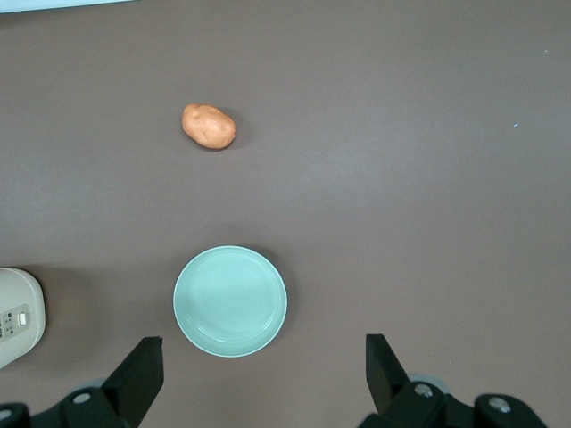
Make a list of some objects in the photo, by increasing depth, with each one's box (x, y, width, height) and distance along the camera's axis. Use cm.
1. white power strip: [0, 268, 46, 100], 55.4 cm
2. brown potato: [182, 103, 54, 46], 56.0 cm
3. turquoise plate: [173, 246, 114, 112], 61.8 cm

